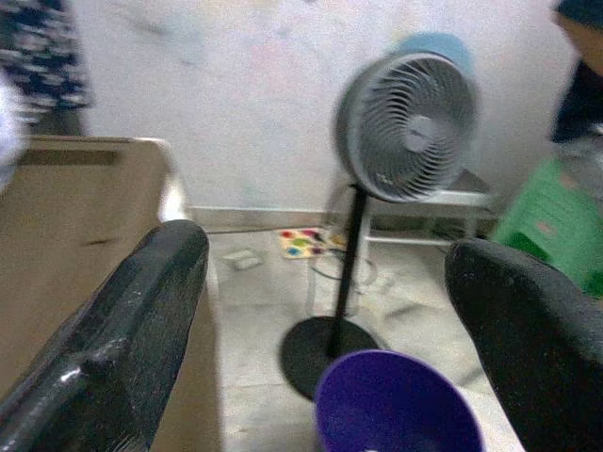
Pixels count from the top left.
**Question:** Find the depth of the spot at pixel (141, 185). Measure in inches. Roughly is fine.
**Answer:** 12 in

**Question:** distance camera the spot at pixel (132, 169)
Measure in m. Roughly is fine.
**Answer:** 0.34 m

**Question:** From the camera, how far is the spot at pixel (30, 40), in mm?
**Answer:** 880 mm

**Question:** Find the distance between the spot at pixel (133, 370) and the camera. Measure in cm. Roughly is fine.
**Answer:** 6 cm

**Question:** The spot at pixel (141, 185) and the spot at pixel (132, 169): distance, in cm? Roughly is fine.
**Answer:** 4 cm

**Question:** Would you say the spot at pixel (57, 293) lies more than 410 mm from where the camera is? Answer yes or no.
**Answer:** no

